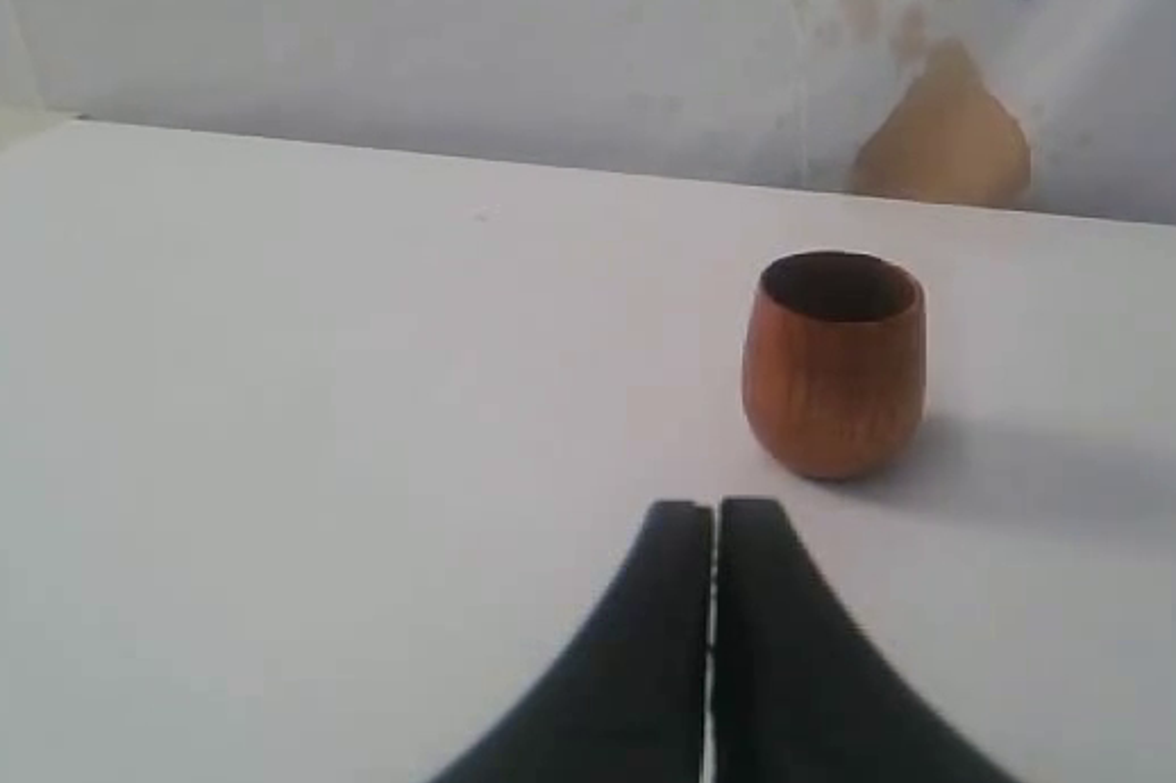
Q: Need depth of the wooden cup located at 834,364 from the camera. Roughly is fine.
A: about 0.42 metres
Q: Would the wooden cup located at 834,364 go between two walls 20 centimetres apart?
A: yes
